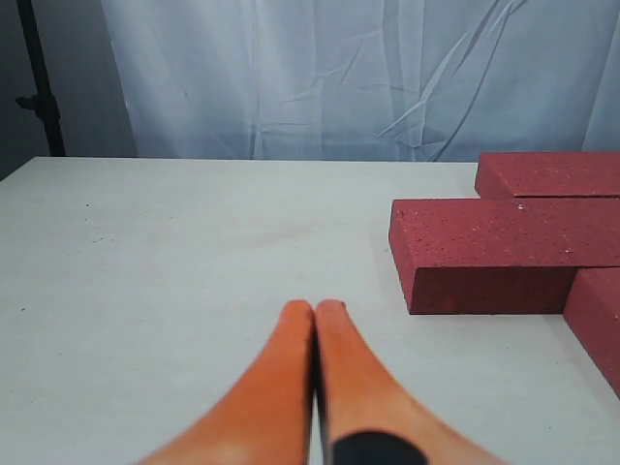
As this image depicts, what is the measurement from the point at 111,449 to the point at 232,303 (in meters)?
0.147

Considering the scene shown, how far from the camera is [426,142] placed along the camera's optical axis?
0.737 meters

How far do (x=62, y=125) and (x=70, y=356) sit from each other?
0.508 m

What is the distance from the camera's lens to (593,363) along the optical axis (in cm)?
36.2

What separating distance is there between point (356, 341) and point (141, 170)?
0.627 m

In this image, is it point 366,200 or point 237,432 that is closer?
point 237,432

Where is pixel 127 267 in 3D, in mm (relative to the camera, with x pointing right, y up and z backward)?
(-175, -55, -464)

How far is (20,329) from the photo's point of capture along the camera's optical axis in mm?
389

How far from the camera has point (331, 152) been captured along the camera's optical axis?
2.453 feet

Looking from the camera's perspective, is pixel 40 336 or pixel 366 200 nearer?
pixel 40 336

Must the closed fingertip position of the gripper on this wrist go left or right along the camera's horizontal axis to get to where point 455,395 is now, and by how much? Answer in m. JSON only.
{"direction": "right", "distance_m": 0.101}

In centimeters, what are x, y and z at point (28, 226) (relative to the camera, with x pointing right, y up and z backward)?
(-31.0, -1.7, -53.4)

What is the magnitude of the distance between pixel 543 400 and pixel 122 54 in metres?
0.667

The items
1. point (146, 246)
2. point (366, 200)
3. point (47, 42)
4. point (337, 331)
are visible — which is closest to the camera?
point (337, 331)

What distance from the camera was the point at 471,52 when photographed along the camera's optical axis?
26.48 inches

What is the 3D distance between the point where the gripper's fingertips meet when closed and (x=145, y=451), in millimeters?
236

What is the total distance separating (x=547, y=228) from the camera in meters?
0.440

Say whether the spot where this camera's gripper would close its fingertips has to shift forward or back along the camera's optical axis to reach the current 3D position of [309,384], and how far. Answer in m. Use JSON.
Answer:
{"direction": "back", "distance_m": 0.031}

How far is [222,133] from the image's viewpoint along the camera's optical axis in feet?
2.435

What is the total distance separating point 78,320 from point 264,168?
0.339 metres

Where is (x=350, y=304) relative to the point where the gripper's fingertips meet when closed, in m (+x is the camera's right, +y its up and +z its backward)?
(0.035, -0.050, -0.298)

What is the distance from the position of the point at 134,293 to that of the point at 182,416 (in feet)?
0.480

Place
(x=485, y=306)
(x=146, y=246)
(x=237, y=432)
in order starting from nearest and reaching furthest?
1. (x=237, y=432)
2. (x=485, y=306)
3. (x=146, y=246)

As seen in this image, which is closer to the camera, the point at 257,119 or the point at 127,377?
the point at 127,377

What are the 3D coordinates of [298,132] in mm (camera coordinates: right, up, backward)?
(-15, 121, -735)

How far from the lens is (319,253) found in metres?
0.487

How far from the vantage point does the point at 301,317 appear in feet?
0.341
